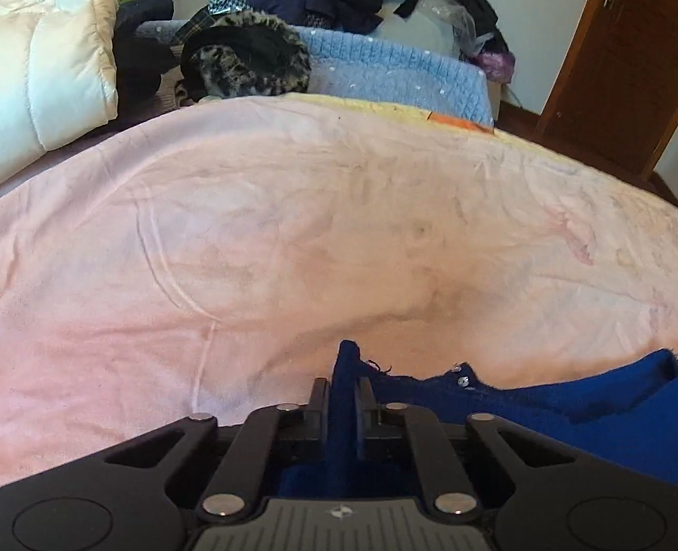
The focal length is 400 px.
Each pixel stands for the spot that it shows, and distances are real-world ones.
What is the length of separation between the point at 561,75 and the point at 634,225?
1.941 m

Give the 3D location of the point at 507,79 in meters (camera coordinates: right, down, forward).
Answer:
(0.759, -0.899, 1.526)

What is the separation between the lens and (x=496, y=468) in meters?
0.068

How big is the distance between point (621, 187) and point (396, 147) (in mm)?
308

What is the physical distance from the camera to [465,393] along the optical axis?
0.164 m

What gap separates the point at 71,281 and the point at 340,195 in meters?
0.176

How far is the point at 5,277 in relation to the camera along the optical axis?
6.85 inches

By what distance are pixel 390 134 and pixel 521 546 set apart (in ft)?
1.108

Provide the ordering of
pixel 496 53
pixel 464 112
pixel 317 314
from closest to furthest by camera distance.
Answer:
pixel 317 314 < pixel 464 112 < pixel 496 53

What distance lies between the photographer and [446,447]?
0.257ft

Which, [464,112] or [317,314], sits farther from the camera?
[464,112]

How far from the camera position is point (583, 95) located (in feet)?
5.666

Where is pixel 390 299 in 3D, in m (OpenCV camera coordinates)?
(0.027, 0.013, 0.210)

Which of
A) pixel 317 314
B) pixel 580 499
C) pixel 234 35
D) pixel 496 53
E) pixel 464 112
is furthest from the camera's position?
pixel 496 53

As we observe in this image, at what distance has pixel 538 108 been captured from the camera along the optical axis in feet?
6.218

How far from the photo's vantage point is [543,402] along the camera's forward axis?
0.168 meters

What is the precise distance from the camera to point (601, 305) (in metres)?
0.238

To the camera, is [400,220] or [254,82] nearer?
[400,220]

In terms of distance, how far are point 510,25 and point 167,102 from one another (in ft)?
6.400

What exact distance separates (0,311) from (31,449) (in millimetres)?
87

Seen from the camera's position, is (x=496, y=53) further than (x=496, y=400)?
Yes

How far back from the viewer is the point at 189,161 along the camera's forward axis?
9.95 inches

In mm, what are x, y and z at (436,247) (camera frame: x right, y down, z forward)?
(61, -18, 243)
